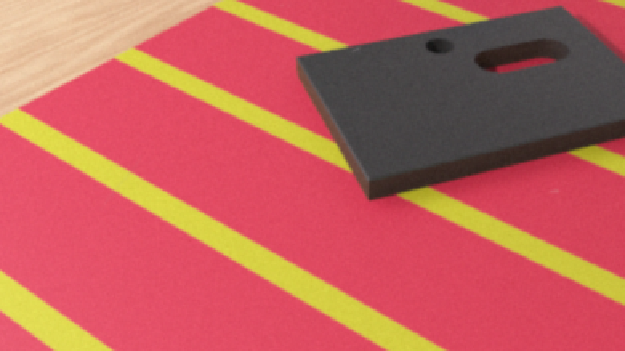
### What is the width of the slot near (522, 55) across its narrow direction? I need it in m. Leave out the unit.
0.016

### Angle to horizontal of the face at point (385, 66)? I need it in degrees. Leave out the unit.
0

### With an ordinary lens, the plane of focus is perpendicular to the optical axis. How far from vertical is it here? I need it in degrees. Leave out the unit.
39

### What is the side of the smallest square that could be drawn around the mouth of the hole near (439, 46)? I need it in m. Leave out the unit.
0.011

